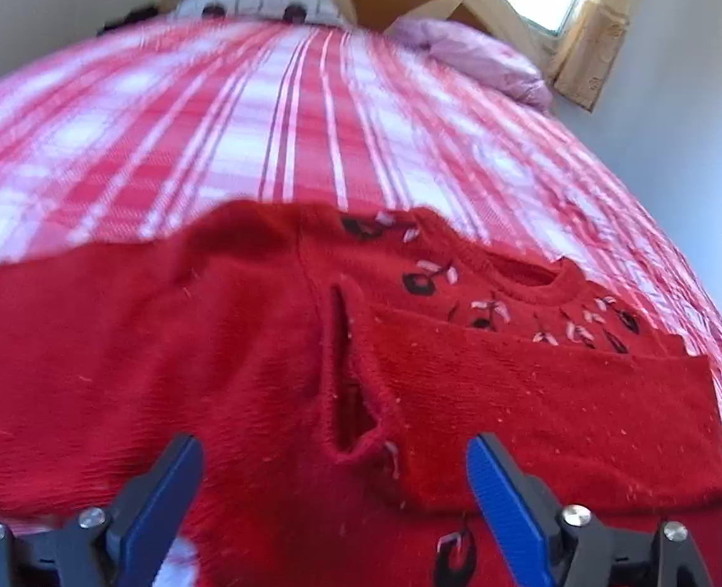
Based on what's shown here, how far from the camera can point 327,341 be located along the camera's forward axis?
0.162 metres

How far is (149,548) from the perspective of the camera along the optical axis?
6.0cm

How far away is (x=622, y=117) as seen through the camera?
5.273ft

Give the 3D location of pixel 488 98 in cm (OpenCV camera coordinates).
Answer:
(36.4, -55.4, 94.5)

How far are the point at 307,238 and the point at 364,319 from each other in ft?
0.270

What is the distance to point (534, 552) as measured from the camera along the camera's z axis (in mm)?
62

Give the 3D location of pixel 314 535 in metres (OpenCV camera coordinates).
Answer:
(-0.015, 0.083, 0.113)

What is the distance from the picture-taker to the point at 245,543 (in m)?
0.103

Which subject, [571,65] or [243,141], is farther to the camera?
[571,65]

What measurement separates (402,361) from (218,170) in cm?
20.4

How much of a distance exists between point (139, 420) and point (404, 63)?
1069 mm

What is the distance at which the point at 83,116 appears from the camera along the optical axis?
295mm

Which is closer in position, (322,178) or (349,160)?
(322,178)

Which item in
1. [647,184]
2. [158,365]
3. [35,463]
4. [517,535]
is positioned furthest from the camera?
[647,184]

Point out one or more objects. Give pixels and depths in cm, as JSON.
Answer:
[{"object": "red knitted sweater", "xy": [232, 346], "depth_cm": 15.8}, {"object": "red-and-white plaid bedspread", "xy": [295, 114], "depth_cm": 38.9}]

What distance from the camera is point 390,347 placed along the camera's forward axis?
0.181m

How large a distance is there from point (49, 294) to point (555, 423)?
270 mm

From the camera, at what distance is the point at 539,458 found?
0.518 feet
